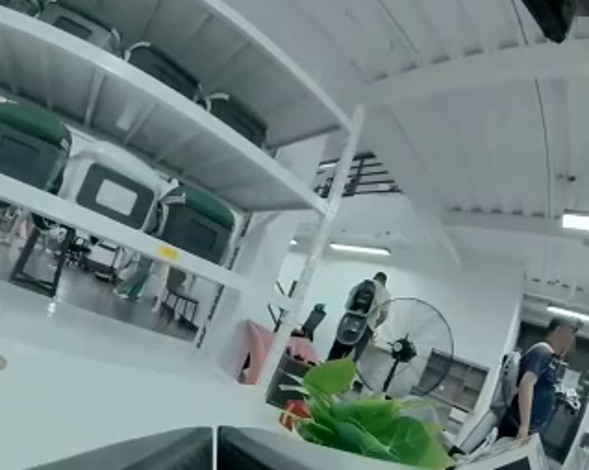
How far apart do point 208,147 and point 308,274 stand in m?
0.640

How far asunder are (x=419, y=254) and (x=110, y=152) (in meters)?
5.240

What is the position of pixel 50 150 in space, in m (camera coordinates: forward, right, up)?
(0.626, -0.685, 0.287)

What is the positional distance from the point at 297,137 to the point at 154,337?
1.326 m

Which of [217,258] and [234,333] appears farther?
[234,333]

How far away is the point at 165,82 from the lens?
2.836ft

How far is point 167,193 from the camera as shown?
0.942m

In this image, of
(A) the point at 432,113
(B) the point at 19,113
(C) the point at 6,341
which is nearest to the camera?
(C) the point at 6,341

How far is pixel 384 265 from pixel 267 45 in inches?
193.48

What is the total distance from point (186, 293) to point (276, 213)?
2.729m

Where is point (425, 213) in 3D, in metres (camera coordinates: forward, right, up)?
(3.535, 1.609, 0.288)

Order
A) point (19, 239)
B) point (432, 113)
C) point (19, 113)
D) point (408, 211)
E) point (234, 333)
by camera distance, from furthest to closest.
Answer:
point (408, 211), point (19, 239), point (432, 113), point (234, 333), point (19, 113)

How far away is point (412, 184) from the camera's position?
3.187 m

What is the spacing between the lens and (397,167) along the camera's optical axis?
2.944m

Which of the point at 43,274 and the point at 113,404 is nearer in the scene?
the point at 113,404

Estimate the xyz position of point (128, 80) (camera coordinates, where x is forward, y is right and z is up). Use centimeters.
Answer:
(66.3, -42.7, 45.5)

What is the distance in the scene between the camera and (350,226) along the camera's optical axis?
5846 millimetres

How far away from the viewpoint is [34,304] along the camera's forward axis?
2.573 feet

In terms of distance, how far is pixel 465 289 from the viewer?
440.9cm

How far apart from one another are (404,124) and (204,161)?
227.8 cm

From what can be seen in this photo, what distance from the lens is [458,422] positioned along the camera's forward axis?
326.6 centimetres

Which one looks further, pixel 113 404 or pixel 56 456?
pixel 113 404

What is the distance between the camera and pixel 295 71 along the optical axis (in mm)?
1113
